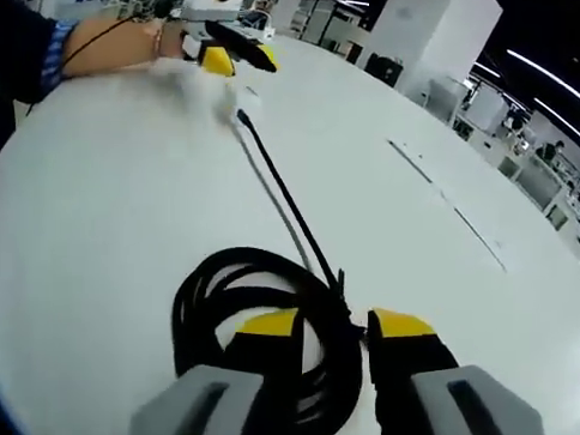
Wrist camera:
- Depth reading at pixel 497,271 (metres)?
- 0.223 m.
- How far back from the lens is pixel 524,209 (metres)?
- 0.466 m.
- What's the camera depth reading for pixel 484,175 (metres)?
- 0.513 m.
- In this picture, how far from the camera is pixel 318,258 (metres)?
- 0.169 m.
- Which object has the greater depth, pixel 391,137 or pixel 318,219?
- Pixel 391,137.
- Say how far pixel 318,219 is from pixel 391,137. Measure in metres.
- 0.320 m.
